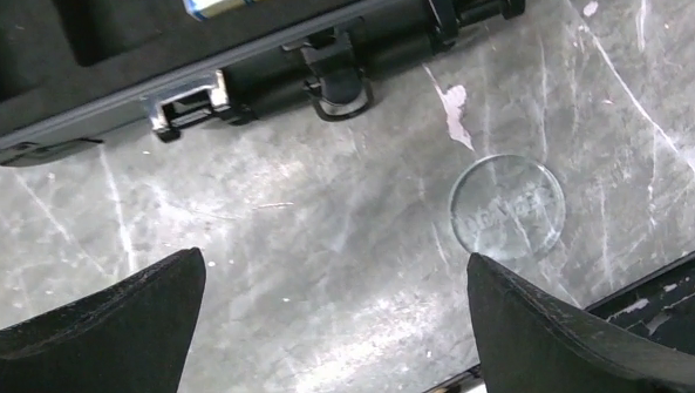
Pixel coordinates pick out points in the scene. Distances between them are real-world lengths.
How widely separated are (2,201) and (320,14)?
0.211 meters

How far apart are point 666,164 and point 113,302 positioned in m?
0.260

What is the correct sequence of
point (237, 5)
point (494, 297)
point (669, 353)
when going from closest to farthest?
point (669, 353) → point (494, 297) → point (237, 5)

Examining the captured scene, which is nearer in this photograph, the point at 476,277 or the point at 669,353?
the point at 669,353

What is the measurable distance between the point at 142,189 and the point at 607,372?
0.253 metres

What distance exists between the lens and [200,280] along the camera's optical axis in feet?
0.486

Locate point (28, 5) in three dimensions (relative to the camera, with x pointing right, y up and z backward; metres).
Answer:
(-0.128, 0.077, -0.204)

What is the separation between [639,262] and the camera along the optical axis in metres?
0.258

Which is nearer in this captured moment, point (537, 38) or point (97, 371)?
point (97, 371)

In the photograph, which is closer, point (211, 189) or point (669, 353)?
point (669, 353)

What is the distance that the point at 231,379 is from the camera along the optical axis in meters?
0.279

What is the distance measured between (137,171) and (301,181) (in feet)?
0.291

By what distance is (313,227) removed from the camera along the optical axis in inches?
10.54

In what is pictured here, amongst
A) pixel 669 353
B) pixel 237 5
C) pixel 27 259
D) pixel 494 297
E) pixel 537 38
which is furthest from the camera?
pixel 27 259

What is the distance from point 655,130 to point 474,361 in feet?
0.494

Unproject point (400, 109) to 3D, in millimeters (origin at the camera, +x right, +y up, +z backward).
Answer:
(27, 44, -259)

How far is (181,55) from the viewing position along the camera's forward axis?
0.196 meters

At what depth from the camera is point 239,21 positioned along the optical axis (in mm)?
193

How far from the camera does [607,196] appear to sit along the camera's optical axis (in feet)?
0.840

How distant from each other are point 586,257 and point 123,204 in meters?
0.247

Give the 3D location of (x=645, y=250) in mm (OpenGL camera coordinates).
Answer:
(154, -28, -257)

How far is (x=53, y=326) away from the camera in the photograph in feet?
0.288

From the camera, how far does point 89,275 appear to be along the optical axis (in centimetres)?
27.9
